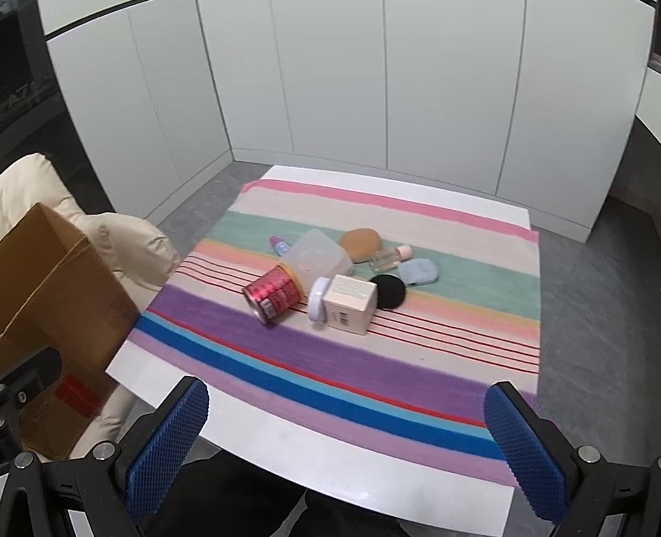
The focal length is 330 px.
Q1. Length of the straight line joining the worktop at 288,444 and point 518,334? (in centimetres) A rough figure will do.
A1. 31 centimetres

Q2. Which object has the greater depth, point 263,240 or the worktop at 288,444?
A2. Point 263,240

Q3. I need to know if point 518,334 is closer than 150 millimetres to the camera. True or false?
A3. False

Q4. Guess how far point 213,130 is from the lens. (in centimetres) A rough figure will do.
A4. 154 centimetres

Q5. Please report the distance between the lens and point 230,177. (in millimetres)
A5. 1620 millimetres

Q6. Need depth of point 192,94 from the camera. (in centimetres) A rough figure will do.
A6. 133 centimetres

